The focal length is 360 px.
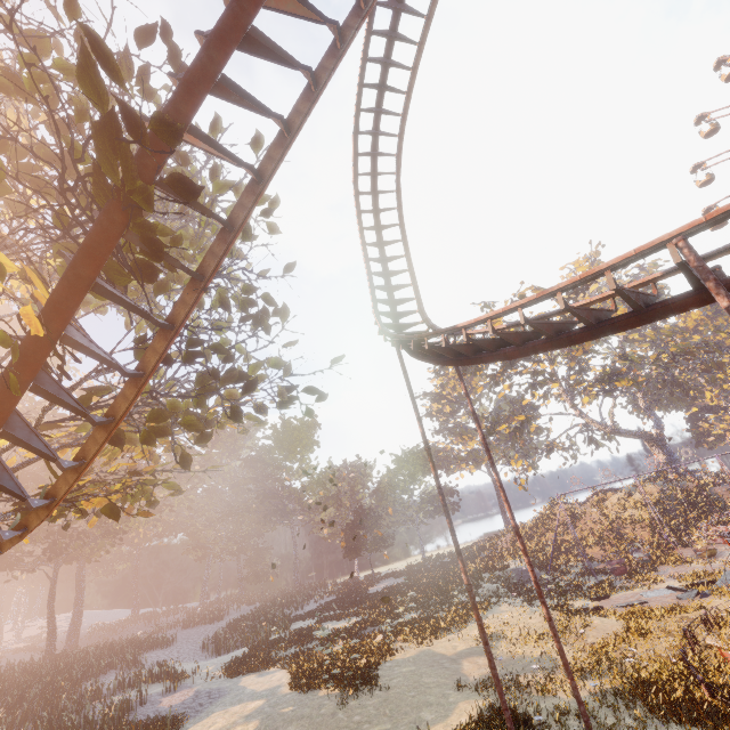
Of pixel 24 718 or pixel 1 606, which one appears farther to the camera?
pixel 1 606

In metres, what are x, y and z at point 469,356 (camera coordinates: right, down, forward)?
(3.14, -0.26, 10.98)

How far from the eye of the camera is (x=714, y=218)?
17.9ft

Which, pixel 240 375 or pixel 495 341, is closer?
pixel 240 375

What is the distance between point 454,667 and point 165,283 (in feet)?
62.2

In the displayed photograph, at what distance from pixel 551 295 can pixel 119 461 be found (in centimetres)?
5321

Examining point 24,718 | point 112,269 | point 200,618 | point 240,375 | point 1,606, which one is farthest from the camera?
point 1,606

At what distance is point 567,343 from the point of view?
8281mm

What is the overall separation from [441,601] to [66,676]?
26903mm

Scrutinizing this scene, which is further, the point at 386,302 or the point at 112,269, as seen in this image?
the point at 386,302

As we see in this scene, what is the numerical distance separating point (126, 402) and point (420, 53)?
16398 mm

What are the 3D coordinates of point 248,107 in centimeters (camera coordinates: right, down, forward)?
(-182, -401, 570)

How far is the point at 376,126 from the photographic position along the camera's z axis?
1691 centimetres

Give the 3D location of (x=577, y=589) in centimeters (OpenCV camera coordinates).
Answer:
(1496, 1576, 2567)

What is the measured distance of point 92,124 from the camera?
4355mm

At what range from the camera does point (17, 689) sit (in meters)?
25.6

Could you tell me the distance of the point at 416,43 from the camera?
47.1 feet

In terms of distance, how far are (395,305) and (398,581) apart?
38.1 m

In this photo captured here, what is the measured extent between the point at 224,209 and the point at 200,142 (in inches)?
252

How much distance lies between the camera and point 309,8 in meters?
5.71

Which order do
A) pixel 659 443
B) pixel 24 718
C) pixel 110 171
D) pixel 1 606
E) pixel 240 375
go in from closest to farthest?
1. pixel 110 171
2. pixel 240 375
3. pixel 24 718
4. pixel 659 443
5. pixel 1 606

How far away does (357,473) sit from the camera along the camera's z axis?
71.6 m

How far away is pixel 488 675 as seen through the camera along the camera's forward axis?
14594mm
